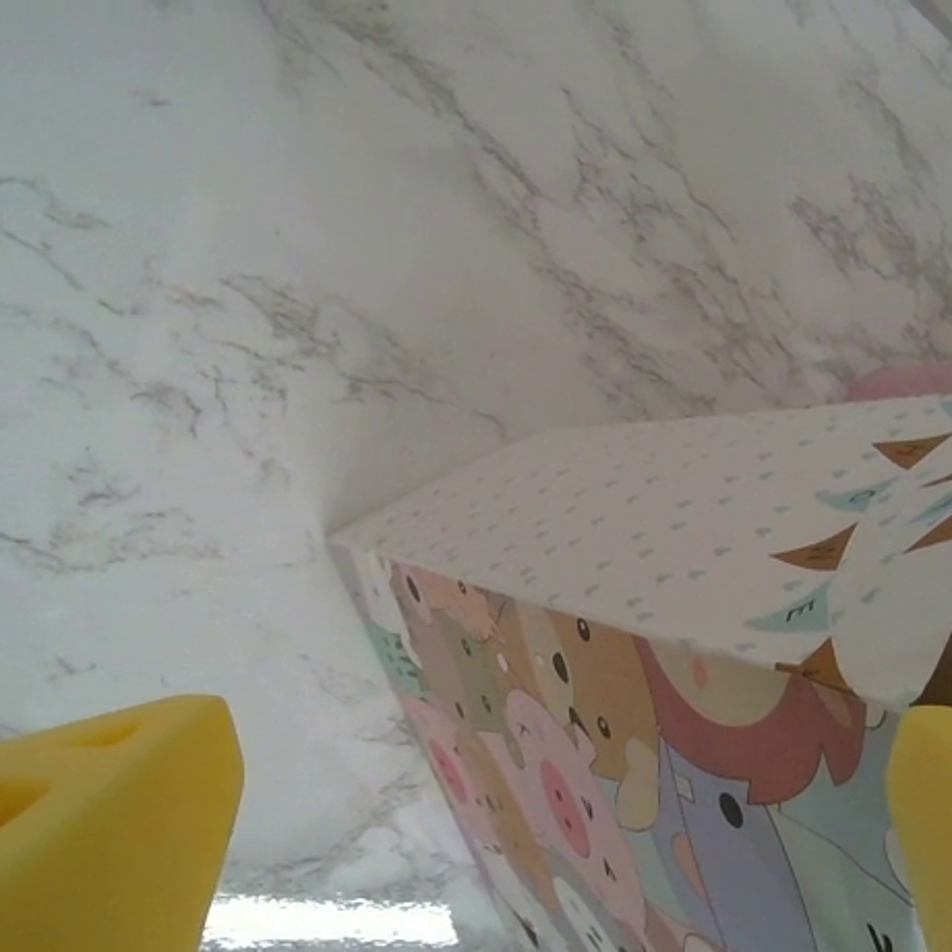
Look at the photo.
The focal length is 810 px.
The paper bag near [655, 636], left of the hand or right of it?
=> right
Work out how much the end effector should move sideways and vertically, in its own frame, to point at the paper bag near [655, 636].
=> right: 1.6 cm and down: 2.0 cm
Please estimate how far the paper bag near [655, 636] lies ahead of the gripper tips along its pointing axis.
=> approximately 4.6 cm
